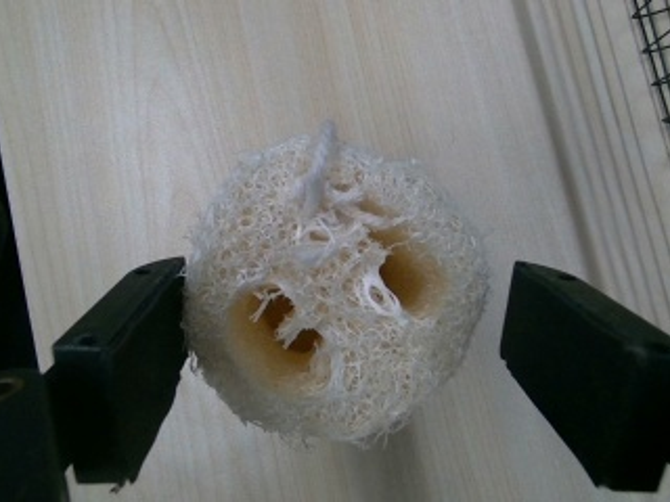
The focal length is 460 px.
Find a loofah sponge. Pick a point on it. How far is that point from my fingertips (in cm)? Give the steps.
Where the fingertips would meet: pixel (336, 277), depth ≈ 11.2 cm
Loofah sponge: pixel (333, 291), depth ≈ 8.9 cm
Ahead = object depth - fingertip depth = 8.9 - 11.2 = -2.3 cm
Right of the fingertips ≈ -0.2 cm
Down from the fingertips ≈ 0.2 cm
Distance = √(ahead² + right² + down²) = √((-2.3)² + (-0.2)² + 0.2²) = 2.3 cm
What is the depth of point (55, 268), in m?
0.175
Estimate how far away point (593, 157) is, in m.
0.161
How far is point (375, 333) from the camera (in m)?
0.090
